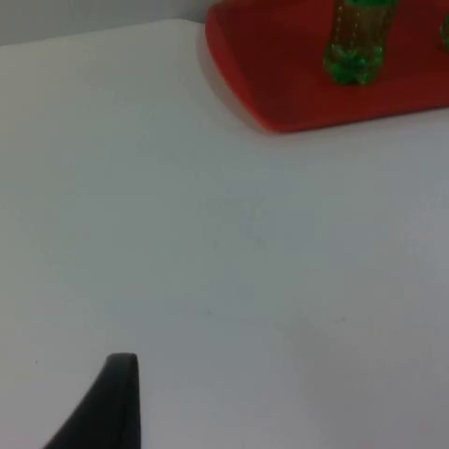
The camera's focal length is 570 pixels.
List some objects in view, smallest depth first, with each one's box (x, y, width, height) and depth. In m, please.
- green plastic bottle: [324, 0, 74, 84], 0.608 m
- red tray: [206, 0, 243, 132], 0.689 m

